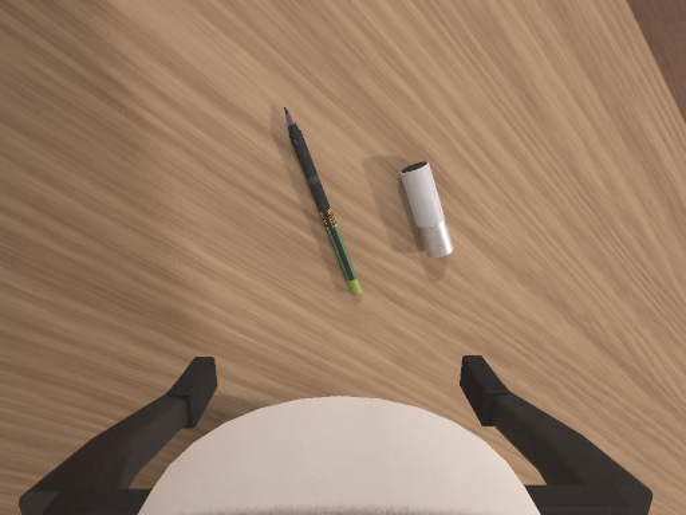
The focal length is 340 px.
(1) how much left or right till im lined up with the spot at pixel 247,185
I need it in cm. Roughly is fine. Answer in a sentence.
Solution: Relative to the jaws, the side-to-side position of the spot at pixel 247,185 is 6cm to the left.
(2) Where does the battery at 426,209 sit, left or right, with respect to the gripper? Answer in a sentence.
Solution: Horizontally, the battery at 426,209 is offset from the gripper to the right.
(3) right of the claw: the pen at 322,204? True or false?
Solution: False.
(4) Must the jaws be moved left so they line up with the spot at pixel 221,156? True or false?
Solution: True.
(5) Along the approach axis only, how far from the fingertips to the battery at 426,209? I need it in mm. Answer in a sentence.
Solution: Ignoring sideways offset, the battery at 426,209 is ahead of the fingertips along the gripper's pointing direction by 129mm.
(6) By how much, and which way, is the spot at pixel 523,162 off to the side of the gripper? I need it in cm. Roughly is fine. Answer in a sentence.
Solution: In the left-right direction, the spot at pixel 523,162 is displaced from the claw by 16cm to the right.
